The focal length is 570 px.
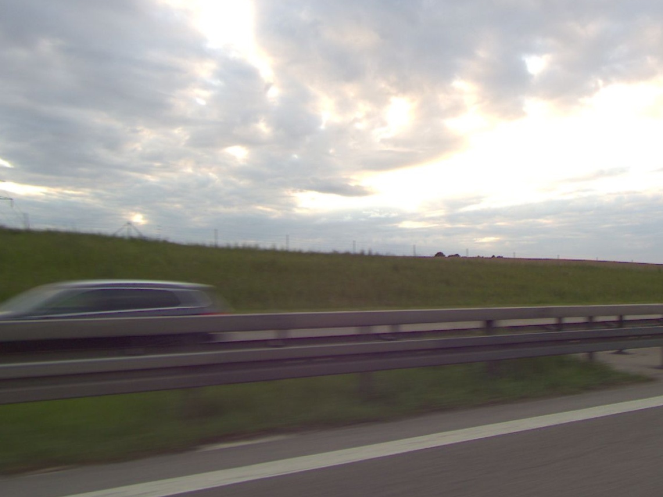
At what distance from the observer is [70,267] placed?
25619 mm

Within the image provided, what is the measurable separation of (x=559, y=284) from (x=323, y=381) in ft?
112

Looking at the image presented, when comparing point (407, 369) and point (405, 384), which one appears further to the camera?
point (405, 384)

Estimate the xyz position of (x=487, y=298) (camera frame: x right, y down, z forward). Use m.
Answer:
(8.79, 2.69, 31.36)

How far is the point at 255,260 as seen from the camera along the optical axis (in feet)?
99.7

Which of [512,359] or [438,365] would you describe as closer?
[438,365]

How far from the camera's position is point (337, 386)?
668 cm

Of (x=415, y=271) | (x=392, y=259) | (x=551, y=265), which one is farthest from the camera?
(x=551, y=265)

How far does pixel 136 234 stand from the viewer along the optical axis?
33.4 meters

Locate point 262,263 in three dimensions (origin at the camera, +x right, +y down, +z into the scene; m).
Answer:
(-3.50, 0.74, 29.80)

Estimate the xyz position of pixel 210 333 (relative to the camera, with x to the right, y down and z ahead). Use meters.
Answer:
(-1.18, 0.81, 5.70)

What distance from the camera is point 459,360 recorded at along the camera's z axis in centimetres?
688

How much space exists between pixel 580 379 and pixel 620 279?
137 feet

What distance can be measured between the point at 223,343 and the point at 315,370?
4.62m

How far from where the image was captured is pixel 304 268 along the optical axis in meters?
30.8

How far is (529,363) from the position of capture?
26.1 feet

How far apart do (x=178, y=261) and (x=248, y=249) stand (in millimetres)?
7223

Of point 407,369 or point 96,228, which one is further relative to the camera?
point 96,228

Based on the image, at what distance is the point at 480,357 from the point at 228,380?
10.5 feet

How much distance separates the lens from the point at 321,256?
36.4 m

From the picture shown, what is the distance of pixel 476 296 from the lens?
103 feet

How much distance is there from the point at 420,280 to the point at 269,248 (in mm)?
9881

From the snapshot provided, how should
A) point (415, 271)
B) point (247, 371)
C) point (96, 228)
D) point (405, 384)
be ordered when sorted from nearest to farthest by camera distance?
1. point (247, 371)
2. point (405, 384)
3. point (96, 228)
4. point (415, 271)
